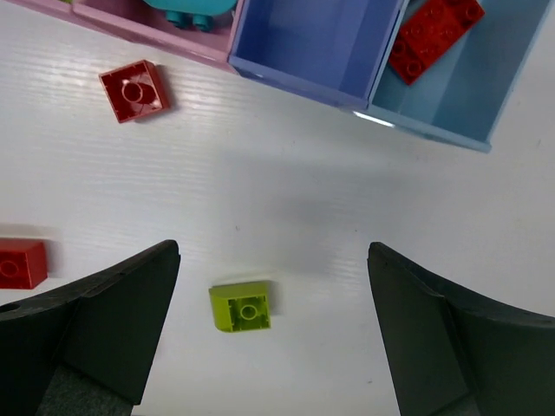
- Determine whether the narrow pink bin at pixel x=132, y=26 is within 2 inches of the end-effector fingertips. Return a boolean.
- False
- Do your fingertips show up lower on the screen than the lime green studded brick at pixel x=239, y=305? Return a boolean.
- False.
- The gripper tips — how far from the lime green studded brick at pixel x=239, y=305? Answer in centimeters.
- About 13.5 centimeters.
